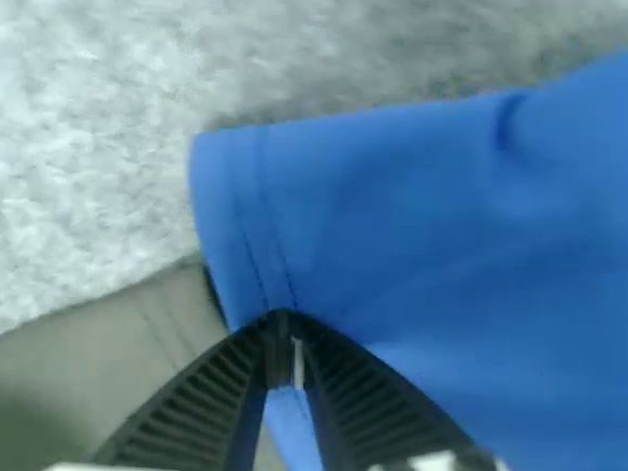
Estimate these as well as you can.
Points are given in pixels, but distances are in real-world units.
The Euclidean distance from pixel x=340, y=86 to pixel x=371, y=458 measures 0.077m.
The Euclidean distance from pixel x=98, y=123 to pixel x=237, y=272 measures 0.048m.
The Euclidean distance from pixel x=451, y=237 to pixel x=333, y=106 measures 0.040m.
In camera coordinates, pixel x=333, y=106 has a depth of 0.113m.
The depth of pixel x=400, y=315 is 0.118m.
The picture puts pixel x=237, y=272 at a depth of 0.118m.
